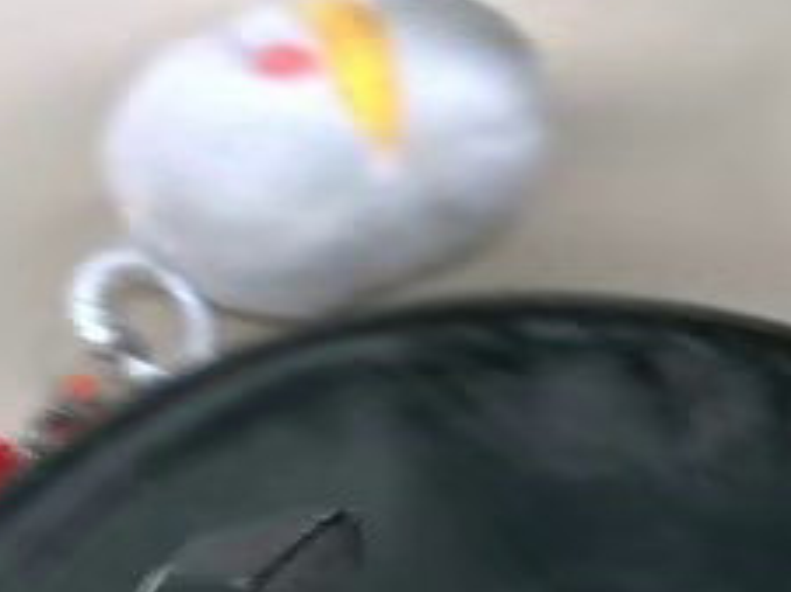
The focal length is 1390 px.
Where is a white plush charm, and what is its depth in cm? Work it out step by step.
Location: (309, 152)
Endpoints: (132, 227), (535, 57)
Size in the image = √((535 − 132)² + (227 − 57)²) = 437 px
Real size ≈ 6.4 cm
Depth = focal length × real size / size in the image = 1390 × 6.4 / 437 = 20.4 cm
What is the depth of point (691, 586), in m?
0.179
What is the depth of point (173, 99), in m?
0.194
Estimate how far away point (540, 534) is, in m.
0.182
